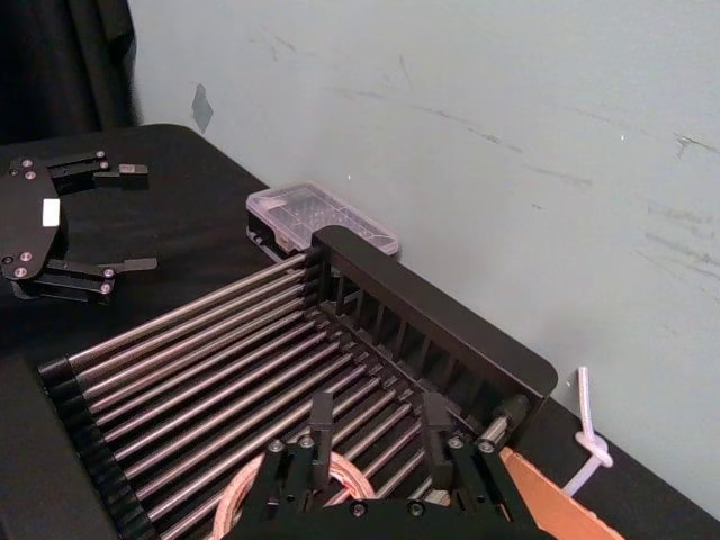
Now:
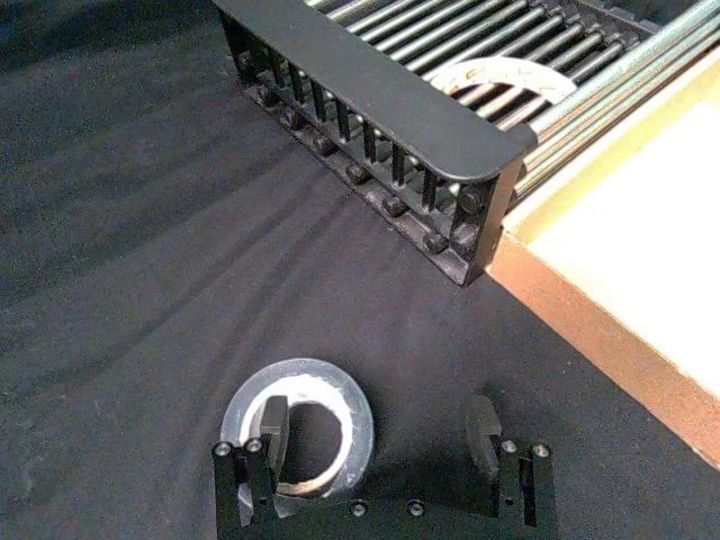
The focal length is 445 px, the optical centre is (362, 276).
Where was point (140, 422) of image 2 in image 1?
out of view
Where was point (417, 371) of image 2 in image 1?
out of view
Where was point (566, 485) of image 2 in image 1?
out of view
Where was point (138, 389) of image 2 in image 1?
out of view
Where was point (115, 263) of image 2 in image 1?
out of view
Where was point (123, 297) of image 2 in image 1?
out of view
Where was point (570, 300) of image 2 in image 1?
out of view
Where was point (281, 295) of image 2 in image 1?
out of view
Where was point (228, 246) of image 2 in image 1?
out of view
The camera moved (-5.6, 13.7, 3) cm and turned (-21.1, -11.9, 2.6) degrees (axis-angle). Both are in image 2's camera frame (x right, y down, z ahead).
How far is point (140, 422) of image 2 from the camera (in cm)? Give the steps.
Match in image 1: out of view, so can't triangulate
Depth: about 20.0 cm
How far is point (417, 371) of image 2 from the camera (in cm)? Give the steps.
Match in image 1: out of view, so can't triangulate
Depth: about 20.3 cm
